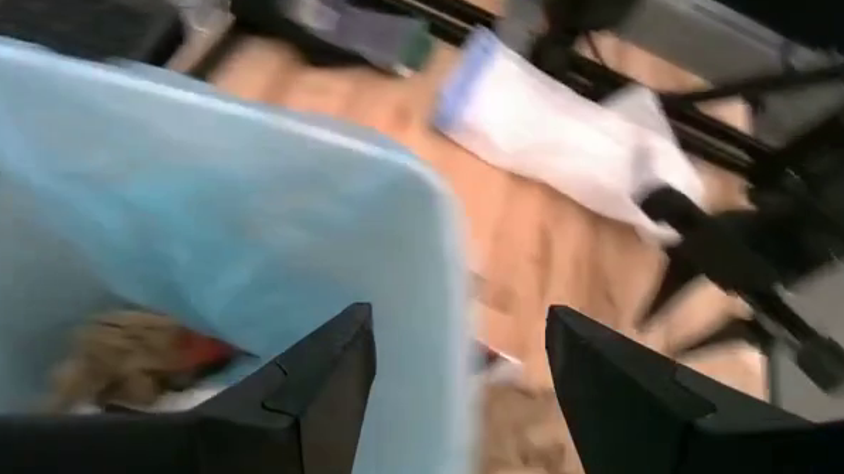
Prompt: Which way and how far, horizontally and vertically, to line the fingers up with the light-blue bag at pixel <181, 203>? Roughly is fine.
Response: Left: 0.12 metres, up: 0.01 metres

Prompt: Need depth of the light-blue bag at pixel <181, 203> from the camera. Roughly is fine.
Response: 0.20 metres

